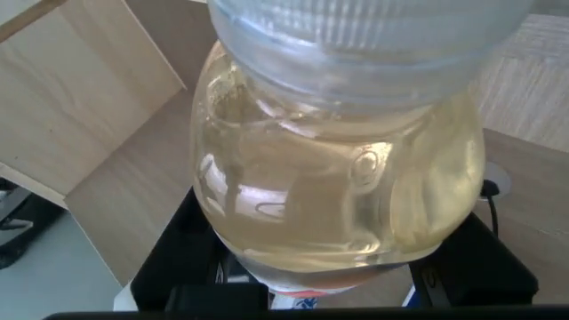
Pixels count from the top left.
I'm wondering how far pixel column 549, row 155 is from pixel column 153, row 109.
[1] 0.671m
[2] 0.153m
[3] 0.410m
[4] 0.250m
1
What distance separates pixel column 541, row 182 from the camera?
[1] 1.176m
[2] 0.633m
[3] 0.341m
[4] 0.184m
3
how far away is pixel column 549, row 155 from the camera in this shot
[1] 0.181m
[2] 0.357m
2
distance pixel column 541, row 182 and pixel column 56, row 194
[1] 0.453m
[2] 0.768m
2
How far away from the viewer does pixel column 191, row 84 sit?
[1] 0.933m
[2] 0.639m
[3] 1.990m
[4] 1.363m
2
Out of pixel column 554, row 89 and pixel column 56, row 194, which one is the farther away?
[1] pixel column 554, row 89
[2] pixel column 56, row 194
2
